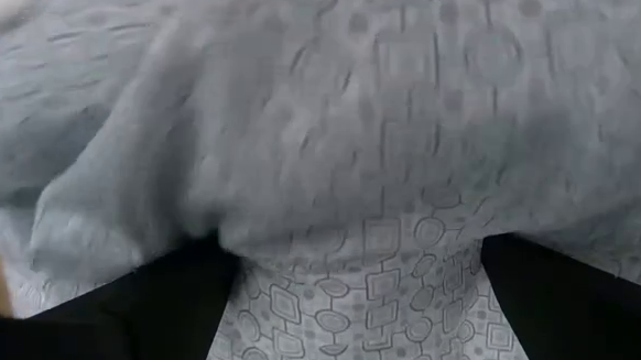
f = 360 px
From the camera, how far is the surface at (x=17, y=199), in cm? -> 10 cm
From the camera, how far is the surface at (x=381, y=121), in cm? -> 8 cm
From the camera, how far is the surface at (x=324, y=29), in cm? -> 8 cm
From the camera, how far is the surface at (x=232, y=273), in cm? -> 10 cm
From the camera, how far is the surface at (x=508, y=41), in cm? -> 8 cm
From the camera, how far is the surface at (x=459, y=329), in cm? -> 11 cm
